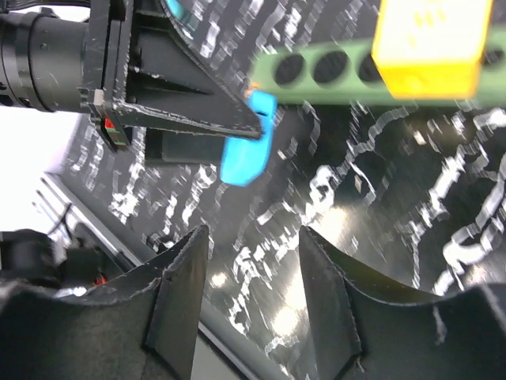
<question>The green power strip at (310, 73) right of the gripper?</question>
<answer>Yes.</answer>
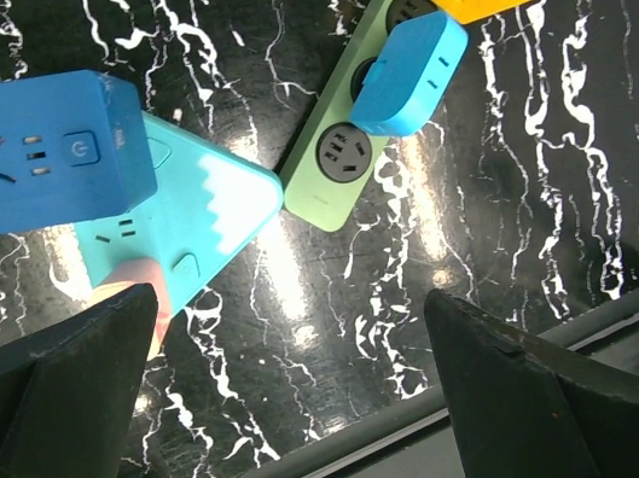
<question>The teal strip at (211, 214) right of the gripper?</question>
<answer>No.</answer>
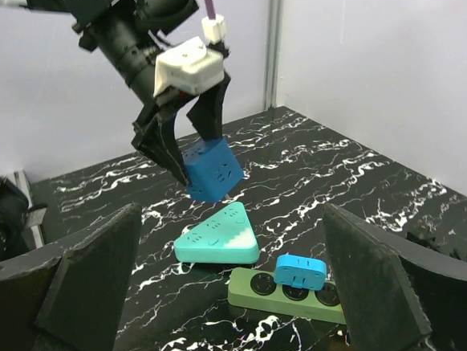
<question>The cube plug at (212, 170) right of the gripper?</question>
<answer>No.</answer>
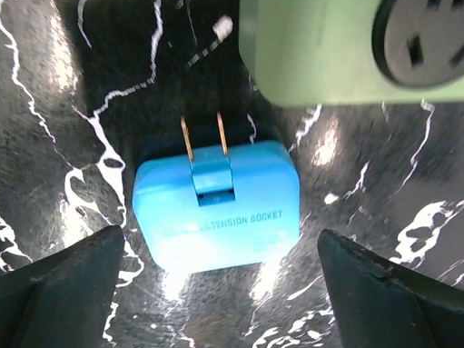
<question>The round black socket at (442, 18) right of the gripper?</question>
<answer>Yes.</answer>
